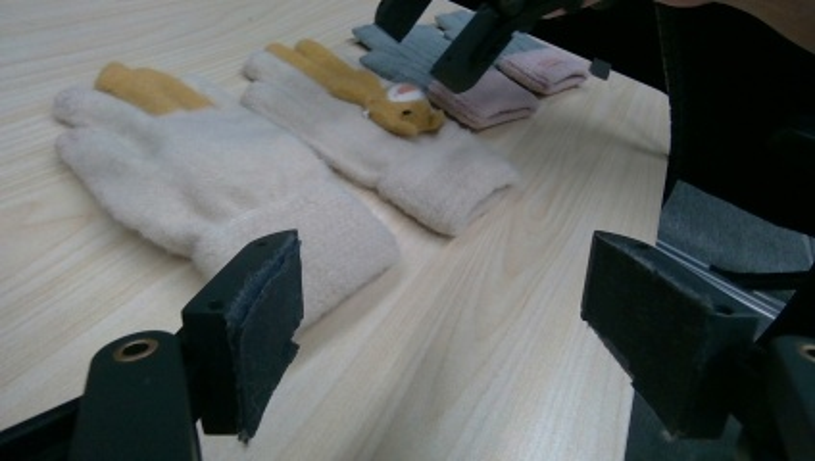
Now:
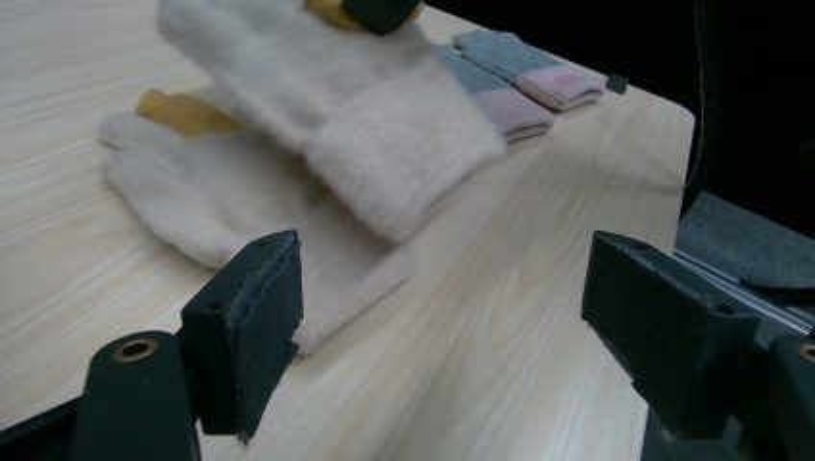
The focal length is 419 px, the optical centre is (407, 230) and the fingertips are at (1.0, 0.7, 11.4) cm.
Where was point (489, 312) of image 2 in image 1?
[473, 299]
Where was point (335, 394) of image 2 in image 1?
[314, 388]
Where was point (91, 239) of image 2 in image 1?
[44, 224]
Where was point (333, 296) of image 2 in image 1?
[311, 285]
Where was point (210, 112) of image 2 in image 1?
[178, 87]
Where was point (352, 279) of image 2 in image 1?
[331, 266]
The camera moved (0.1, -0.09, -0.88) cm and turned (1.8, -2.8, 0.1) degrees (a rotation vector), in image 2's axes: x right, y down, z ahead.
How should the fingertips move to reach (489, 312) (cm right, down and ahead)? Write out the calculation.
In image 1: (473, 299)
Lens distortion: small
With the camera's turn undone = (473, 299) rotated by (-1.8, 2.8, -0.1) degrees = (495, 313)
Shift in x = 495 − 489 = 6 px, too small to triangulate
Estimated depth ≈ 20.0 cm
Right of the camera = (x − centre x) × depth ÷ focal length = (489 − 407) × 20.0 ÷ 419 = 3.9 cm
Down from the camera = (y − centre y) × depth ÷ focal length = (312 − 230) × 20.0 ÷ 419 = 3.9 cm
From the fingertips = (right, down, depth) − fingertips = (3.9, 3.9, 20.0) − (1.0, 0.7, 11.4) = (2.9, 3.2, 8.6) cm
Between the fingers? no
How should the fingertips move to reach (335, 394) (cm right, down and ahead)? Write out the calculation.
In image 1: (314, 388)
Lens distortion: small
With the camera's turn undone = (314, 388) rotated by (-1.8, 2.8, -0.1) degrees = (335, 402)
Shift in y = 402 − 394 = 8 px, too small to triangulate
Estimated depth ≈ 15.9 cm
Right of the camera = (x − centre x) × depth ÷ focal length = (335 − 407) × 15.9 ÷ 419 = -2.7 cm
Down from the camera = (y − centre y) × depth ÷ focal length = (394 − 230) × 15.9 ÷ 419 = 6.2 cm
From the fingertips = (right, down, depth) − fingertips = (-2.7, 6.2, 15.9) − (1.0, 0.7, 11.4) = (-3.7, 5.5, 4.5) cm
Between the fingers? no
